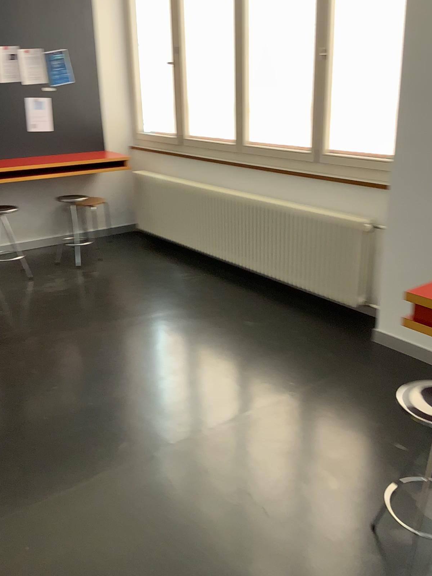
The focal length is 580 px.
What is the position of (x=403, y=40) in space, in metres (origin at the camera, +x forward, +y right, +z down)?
(2.95, 0.96, -1.27)

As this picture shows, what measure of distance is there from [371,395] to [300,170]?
1927mm

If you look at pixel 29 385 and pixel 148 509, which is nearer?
pixel 148 509

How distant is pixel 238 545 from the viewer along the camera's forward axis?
6.72 ft

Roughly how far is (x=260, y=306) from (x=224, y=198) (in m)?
1.08

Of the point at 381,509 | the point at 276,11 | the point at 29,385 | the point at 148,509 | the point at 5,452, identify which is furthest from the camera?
the point at 276,11

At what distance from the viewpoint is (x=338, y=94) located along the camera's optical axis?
3.90 m

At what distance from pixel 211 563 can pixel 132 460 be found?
671mm

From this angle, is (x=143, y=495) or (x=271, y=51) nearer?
(x=143, y=495)

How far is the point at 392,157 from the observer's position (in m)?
3.17

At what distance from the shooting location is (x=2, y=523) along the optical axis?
2.17 metres

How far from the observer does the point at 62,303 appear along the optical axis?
432 cm

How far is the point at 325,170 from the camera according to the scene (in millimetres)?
4052

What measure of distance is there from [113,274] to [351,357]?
2.38 m

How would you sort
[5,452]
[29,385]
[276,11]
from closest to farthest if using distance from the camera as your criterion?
[5,452] → [29,385] → [276,11]

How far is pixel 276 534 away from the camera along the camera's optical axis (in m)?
2.09

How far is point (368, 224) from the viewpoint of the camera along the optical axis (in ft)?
12.3

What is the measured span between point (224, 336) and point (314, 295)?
863mm

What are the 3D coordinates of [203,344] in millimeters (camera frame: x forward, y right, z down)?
(3614, -80, 352)

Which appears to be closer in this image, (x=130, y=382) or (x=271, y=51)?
(x=130, y=382)

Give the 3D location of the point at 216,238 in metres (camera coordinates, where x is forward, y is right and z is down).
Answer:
(4.99, 0.01, -0.43)

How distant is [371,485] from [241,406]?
31.2 inches

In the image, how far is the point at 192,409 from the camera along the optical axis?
2.90m
